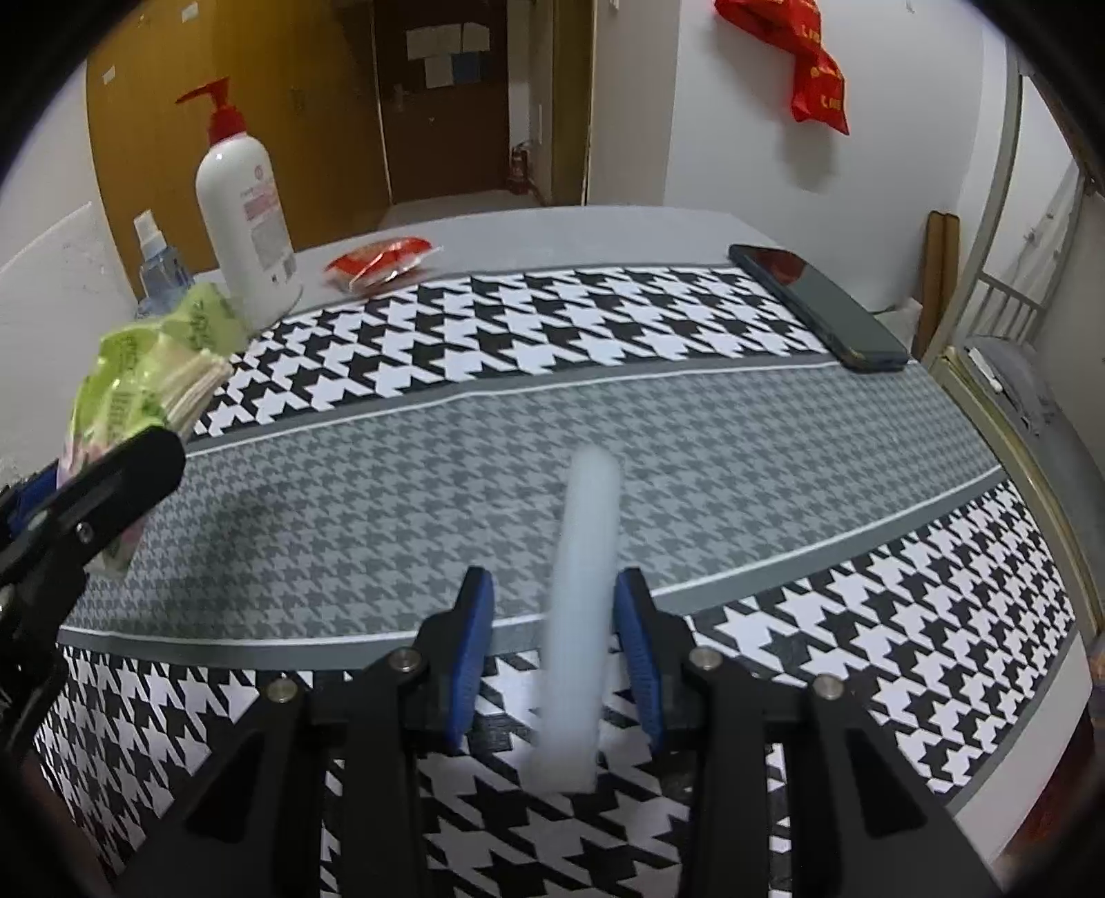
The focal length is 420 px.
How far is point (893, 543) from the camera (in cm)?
13.6
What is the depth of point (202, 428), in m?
0.181
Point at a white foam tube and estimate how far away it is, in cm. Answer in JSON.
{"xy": [585, 566], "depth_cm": 12.2}
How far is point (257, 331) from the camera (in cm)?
24.1
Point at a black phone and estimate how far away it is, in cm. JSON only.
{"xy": [853, 335], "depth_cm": 21.8}
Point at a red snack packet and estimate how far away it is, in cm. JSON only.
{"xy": [378, 263], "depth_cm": 24.8}
